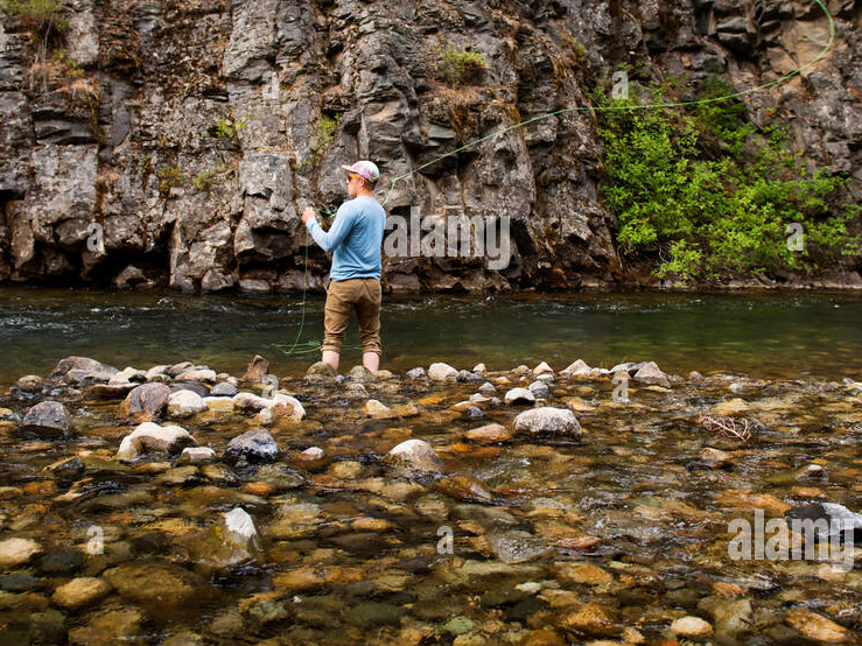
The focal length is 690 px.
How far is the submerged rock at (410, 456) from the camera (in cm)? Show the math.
Endpoints: (386, 454), (443, 469)
Physical size ≈ 33.1 cm
Size in the image = sqrt((443 - 386)^2 + (469 - 454)^2) = 59 px
Distance from the camera = focal length * physical size / size in the image = 690 * 33.1 / 59 = 387.1 cm
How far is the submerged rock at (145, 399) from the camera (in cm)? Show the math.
Endpoints: (122, 401), (168, 401)
Physical size ≈ 33.5 cm
Size in the image = 168 - 122 = 46 px
Distance from the camera = focal length * physical size / size in the image = 690 * 33.5 / 46 = 502.5 cm
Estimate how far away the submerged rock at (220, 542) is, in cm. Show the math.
Endpoints: (188, 548), (257, 531)
Physical size ≈ 27.9 cm
Size in the image = sqrt((257 - 188)^2 + (548 - 531)^2) = 71 px
Distance from the camera = focal length * physical size / size in the image = 690 * 27.9 / 71 = 271.1 cm
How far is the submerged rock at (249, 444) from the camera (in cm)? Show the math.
Endpoints: (225, 450), (280, 450)
Physical size ≈ 30.6 cm
Size in the image = 280 - 225 = 55 px
Distance from the camera = focal length * physical size / size in the image = 690 * 30.6 / 55 = 383.9 cm
